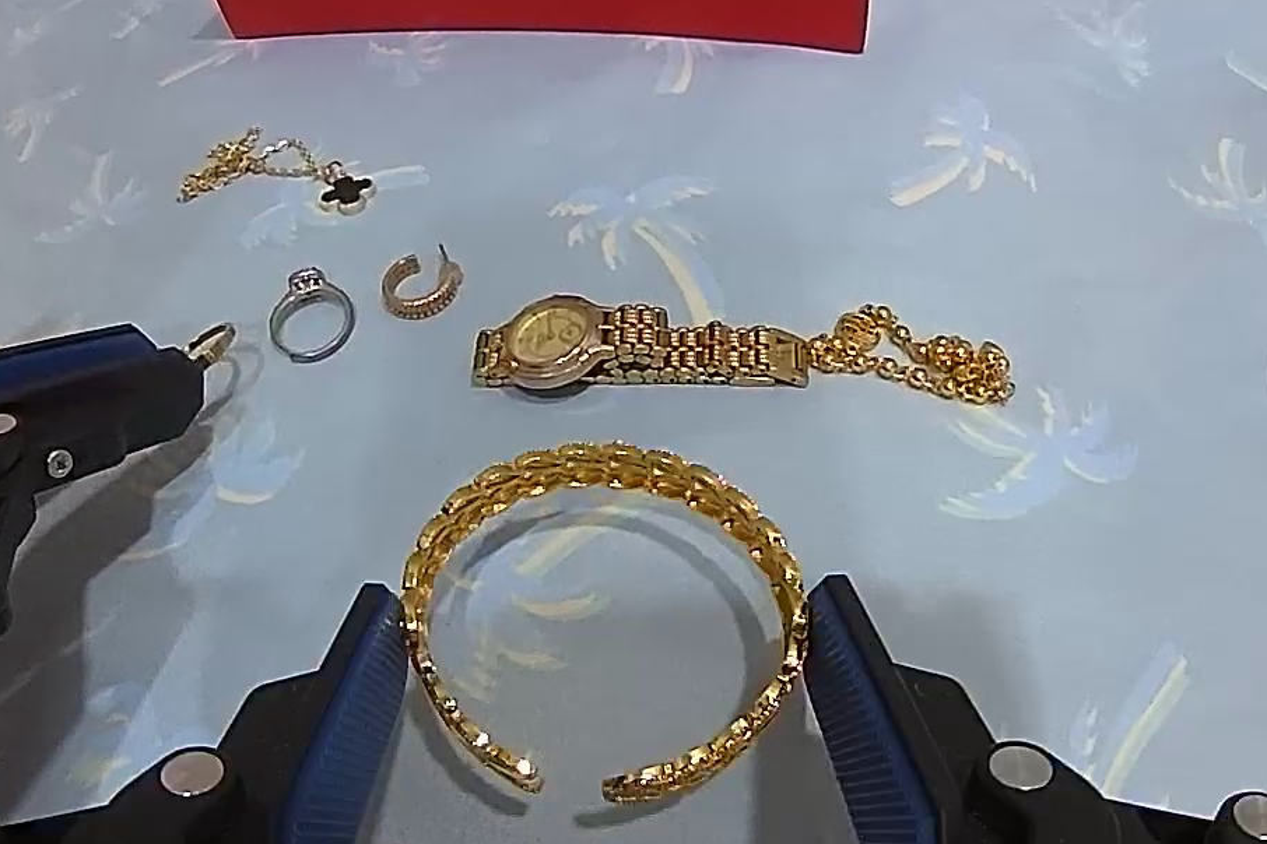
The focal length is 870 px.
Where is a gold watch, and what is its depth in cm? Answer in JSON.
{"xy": [558, 341], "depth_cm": 17.4}
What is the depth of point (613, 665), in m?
0.14
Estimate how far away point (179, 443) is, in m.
0.17
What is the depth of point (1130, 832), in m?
0.07
